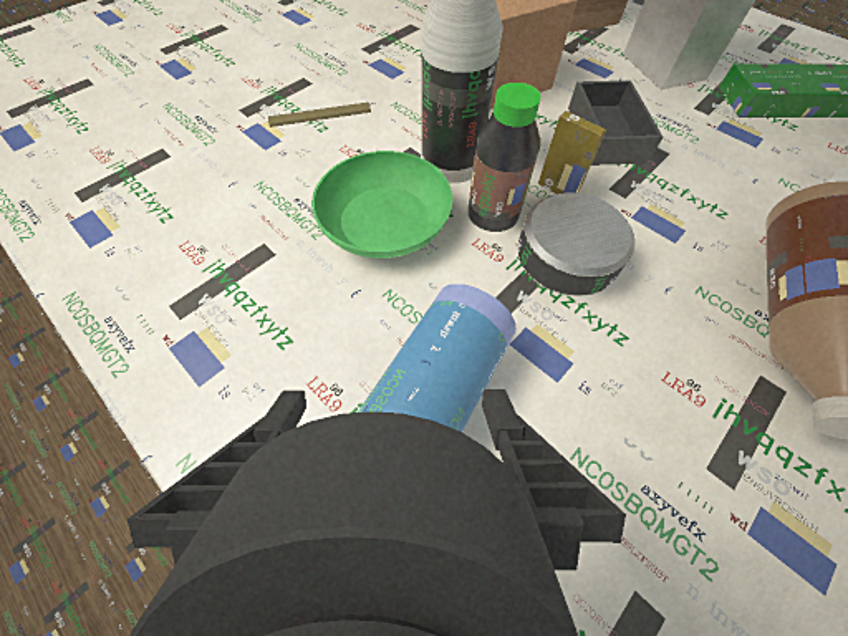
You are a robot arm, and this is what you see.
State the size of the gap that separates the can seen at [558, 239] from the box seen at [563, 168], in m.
0.022

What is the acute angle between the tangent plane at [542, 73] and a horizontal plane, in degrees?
90

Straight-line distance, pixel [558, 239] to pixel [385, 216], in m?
0.151

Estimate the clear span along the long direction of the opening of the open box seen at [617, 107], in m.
0.087

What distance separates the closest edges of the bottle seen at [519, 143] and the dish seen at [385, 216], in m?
0.016

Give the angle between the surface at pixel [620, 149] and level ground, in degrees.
90

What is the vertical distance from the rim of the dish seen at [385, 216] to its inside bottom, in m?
0.025

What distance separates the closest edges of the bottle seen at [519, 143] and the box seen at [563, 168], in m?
0.035

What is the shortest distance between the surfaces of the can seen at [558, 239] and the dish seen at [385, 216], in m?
0.060

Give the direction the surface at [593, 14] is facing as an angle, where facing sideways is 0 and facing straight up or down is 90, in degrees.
0

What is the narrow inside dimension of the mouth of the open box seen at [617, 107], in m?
0.051

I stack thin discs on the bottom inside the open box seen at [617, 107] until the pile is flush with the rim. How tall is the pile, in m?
0.026

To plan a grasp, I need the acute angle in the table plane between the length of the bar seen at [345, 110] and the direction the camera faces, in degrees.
75

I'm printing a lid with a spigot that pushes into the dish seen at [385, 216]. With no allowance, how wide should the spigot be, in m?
0.113

